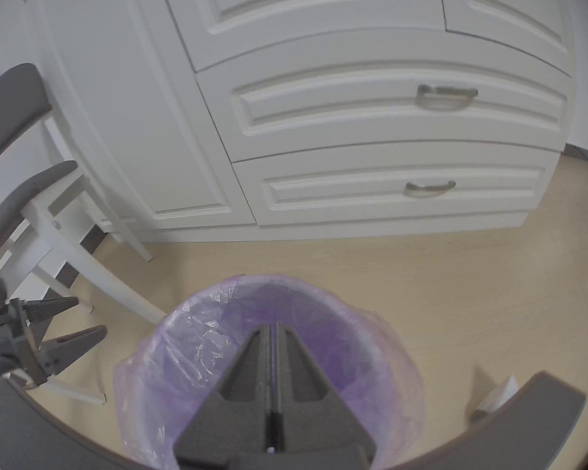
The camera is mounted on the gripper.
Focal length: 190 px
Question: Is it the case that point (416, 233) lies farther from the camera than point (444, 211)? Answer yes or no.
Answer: yes

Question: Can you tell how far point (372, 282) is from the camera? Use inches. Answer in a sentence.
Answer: The camera is separated from point (372, 282) by 16.7 inches.

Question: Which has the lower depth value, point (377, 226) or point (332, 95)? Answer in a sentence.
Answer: Between point (332, 95) and point (377, 226), the nearer to the camera turns out to be point (332, 95).

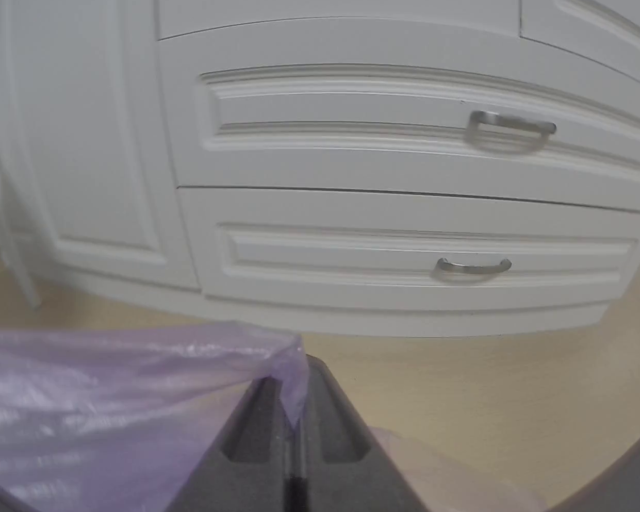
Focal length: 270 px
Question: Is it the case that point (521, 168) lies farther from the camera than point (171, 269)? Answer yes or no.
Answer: no

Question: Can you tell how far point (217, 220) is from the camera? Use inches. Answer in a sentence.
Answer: The camera is separated from point (217, 220) by 13.1 inches.

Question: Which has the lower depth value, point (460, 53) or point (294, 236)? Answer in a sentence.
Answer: Between point (294, 236) and point (460, 53), the nearer to the camera turns out to be point (460, 53).

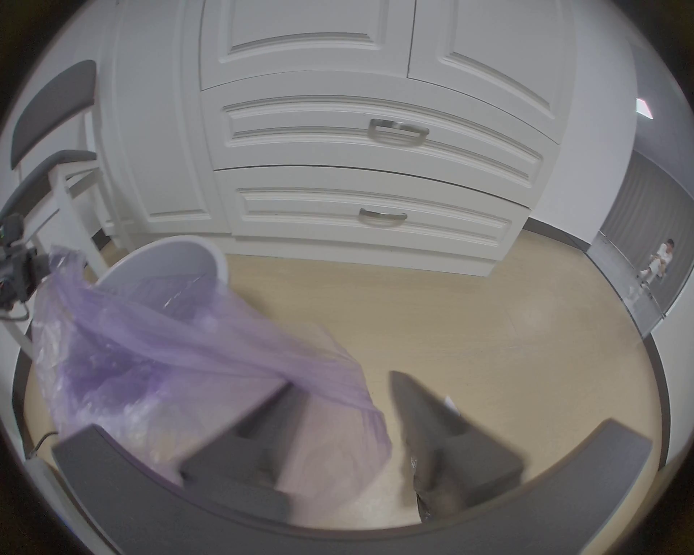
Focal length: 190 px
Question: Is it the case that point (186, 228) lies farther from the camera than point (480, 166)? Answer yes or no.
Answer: yes

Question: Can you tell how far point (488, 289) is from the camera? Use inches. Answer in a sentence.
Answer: The camera is separated from point (488, 289) by 20.0 inches.

